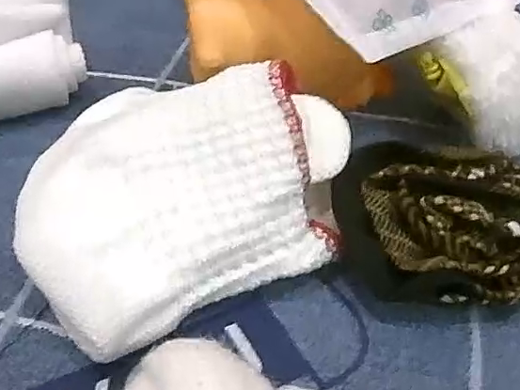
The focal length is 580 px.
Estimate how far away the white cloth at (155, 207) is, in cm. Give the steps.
Actual size: about 9.7 cm
Edges: (23, 267), (346, 122)
Size in the image = sqrt((346 - 23)^2 + (267 - 122)^2) = 354 px
Distance from the camera = focal length * actual size / size in the image = 580 * 9.7 / 354 = 15.9 cm
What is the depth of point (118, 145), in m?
0.155
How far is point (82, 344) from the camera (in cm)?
13.6
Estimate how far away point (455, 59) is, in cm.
16.9
